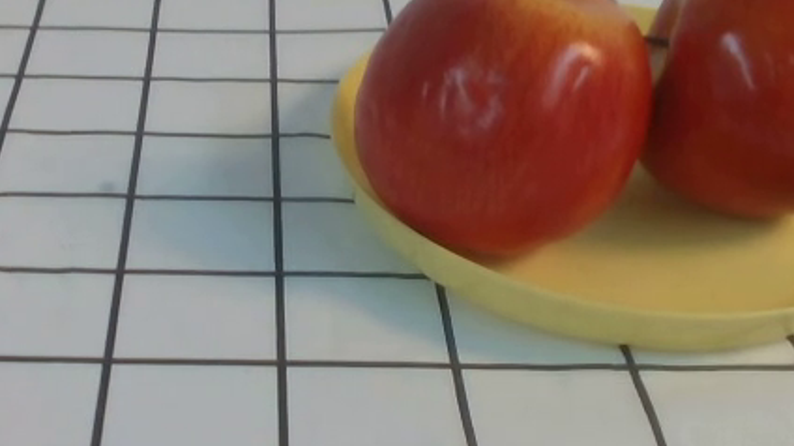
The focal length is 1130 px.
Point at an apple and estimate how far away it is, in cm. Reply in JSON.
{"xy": [502, 104], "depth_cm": 29.5}
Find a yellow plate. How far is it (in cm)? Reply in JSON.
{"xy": [665, 272], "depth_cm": 34.1}
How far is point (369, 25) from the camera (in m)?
0.466
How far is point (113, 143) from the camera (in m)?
0.398
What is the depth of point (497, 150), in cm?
30.0
